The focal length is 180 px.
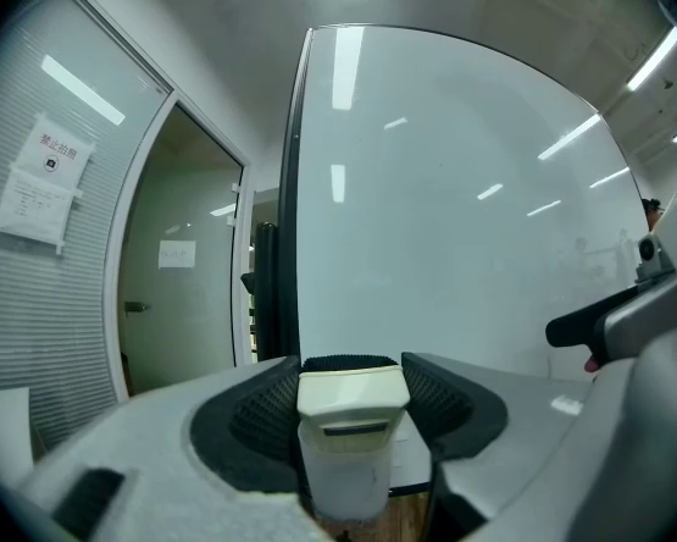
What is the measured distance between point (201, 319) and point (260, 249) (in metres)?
1.356

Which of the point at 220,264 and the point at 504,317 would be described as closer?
the point at 504,317

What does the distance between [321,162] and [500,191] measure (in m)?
0.214

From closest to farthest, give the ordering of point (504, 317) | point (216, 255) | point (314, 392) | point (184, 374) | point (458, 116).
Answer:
point (314, 392), point (504, 317), point (458, 116), point (184, 374), point (216, 255)

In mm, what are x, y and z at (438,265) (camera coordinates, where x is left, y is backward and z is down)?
(-96, -163, -5)

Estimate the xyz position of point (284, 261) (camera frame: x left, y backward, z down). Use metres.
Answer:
(0.051, -0.171, -0.009)

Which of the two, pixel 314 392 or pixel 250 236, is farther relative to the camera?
pixel 250 236

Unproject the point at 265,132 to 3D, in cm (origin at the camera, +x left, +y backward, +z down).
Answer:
(79.8, -163.5, -148.9)

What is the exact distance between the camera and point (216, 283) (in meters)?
1.266

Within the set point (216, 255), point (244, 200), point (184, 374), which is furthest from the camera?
point (244, 200)

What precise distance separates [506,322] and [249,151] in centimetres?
205.1

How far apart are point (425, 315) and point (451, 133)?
0.743 ft

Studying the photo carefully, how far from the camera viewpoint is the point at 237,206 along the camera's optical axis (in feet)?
4.776

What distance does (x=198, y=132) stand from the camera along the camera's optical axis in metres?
0.961

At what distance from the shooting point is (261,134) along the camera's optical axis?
1582mm

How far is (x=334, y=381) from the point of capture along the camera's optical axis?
74 millimetres

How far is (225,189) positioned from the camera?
4.348 feet

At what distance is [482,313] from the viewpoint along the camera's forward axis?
0.506 ft

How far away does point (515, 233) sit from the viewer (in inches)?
6.23

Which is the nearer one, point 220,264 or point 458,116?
point 458,116

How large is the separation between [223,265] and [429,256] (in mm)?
1543

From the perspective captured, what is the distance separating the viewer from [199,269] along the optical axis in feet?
3.712

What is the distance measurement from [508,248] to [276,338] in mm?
258
